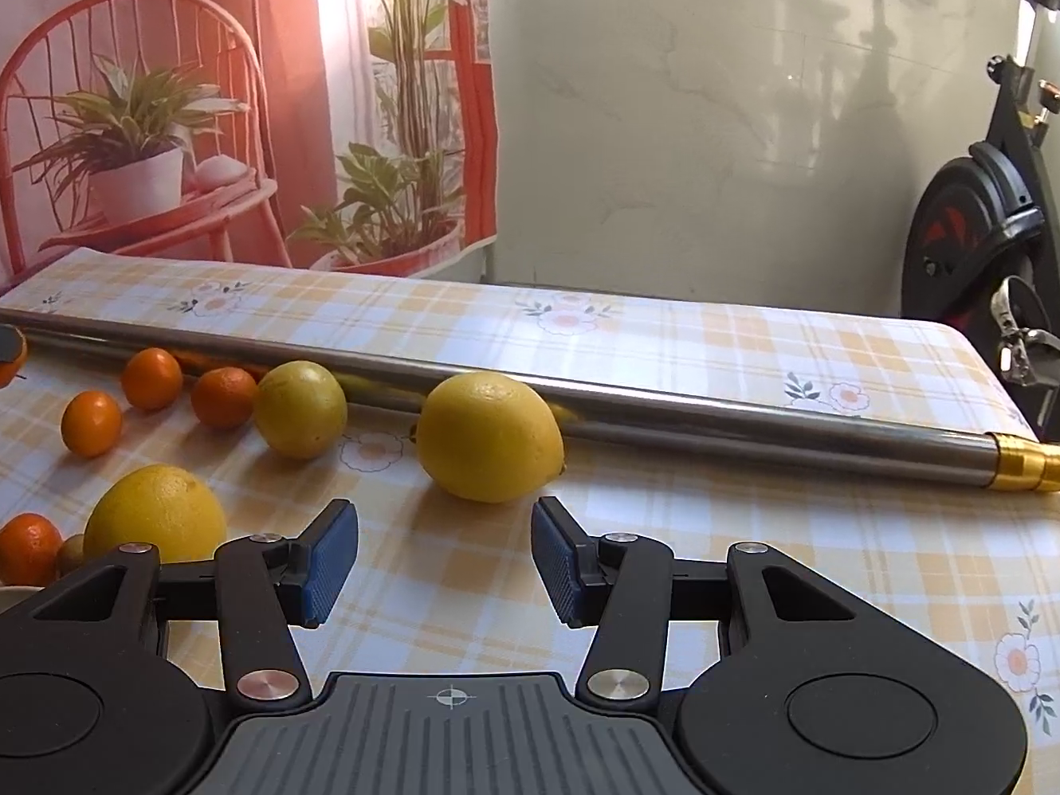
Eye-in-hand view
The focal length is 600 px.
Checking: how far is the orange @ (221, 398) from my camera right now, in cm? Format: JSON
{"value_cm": 30.0}
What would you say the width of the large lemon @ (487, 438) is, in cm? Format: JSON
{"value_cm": 5.9}
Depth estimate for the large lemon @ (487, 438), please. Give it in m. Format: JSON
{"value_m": 0.233}
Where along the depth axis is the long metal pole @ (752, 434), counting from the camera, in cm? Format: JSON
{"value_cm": 24.8}
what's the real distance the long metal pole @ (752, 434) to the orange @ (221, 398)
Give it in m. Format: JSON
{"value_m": 0.265}
